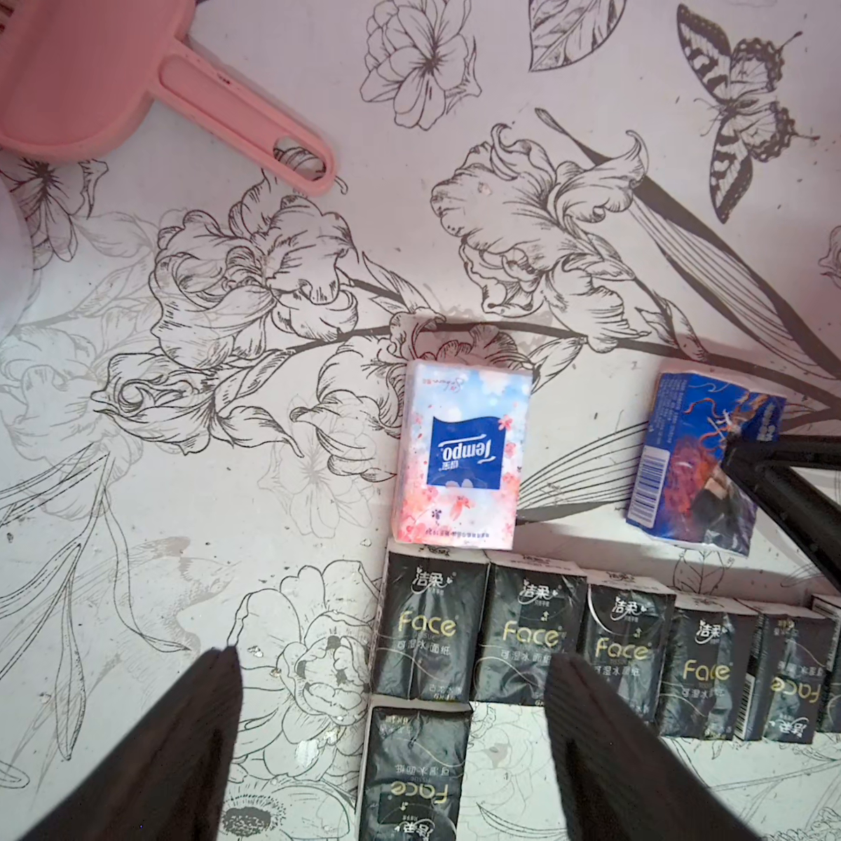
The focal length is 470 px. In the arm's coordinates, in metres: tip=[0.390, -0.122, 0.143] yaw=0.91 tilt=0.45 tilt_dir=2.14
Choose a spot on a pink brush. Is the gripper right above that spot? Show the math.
Pink brush: pixel (56, 71)
Going straight down, the gripper lands at: (356, 510)
Offset right in the image ≈ -0.119 m
Offset up in the image ≈ 0.175 m
Image right, in the arm's axes = (cos(yaw), sin(yaw)) = (cos(0.91), sin(0.91)) = (0.614, 0.790)
Image up, in the arm's axes = (-sin(yaw), cos(yaw)) = (-0.790, 0.614)
Move = offset right × image right + offset up × image up = -0.119 × (0.614, 0.790) + 0.175 × (-0.790, 0.614) = (-0.211, 0.013) m
Goal = tip + move = (0.390, -0.122) + (-0.211, 0.013) = (0.179, -0.109) m
Distance to move = √((-0.211)² + 0.013²) = 0.211 m
Lined up (within 0.02 m)? 0.211 ≥ 0.02, so no
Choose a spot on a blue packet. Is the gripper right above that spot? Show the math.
Blue packet: pixel (687, 503)
Going straight down, the gripper lands at: (356, 510)
Offset right in the image ≈ 0.154 m
Offset up in the image ≈ 0.003 m
Image right, in the arm's axes = (cos(yaw), sin(yaw)) = (cos(0.91), sin(0.91)) = (0.614, 0.790)
Image up, in the arm's axes = (-sin(yaw), cos(yaw)) = (-0.790, 0.614)
Move = offset right × image right + offset up × image up = 0.154 × (0.614, 0.790) + 0.003 × (-0.790, 0.614) = (0.092, 0.124) m
Goal = tip + move = (0.390, -0.122) + (0.092, 0.124) = (0.482, 0.002) m
Distance to move = √(0.092² + 0.124²) = 0.154 m
Lined up (within 0.02 m)? 0.154 ≥ 0.02, so no
